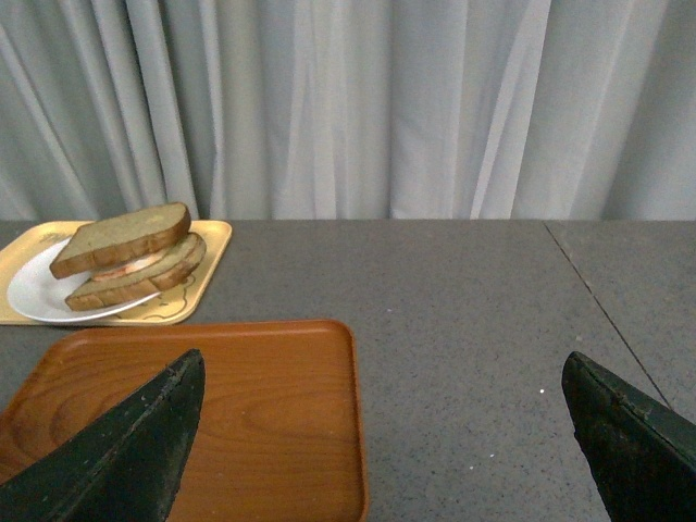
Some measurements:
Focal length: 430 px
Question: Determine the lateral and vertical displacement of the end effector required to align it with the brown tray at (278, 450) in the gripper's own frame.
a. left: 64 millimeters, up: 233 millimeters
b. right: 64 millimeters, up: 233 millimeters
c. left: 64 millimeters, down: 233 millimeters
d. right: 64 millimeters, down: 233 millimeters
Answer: c

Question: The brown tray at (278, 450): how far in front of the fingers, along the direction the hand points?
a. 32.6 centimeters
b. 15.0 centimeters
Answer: b

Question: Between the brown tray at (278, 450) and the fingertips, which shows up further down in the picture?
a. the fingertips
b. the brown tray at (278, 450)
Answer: b

